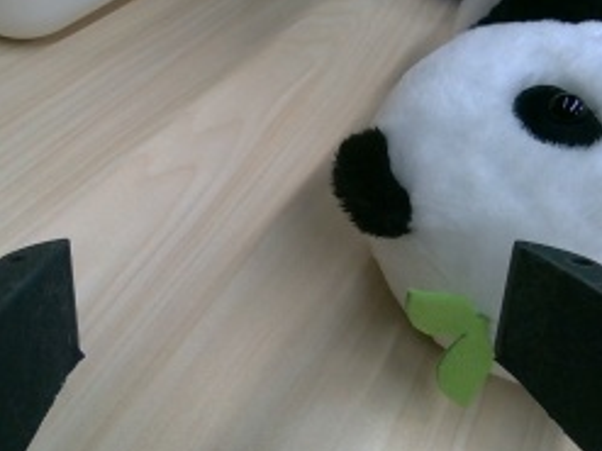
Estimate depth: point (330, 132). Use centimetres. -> 28cm
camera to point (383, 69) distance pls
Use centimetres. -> 33cm
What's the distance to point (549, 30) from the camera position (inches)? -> 7in
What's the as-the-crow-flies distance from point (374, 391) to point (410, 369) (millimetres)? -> 19mm
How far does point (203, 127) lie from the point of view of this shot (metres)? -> 0.26m
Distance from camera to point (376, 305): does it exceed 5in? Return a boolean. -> true
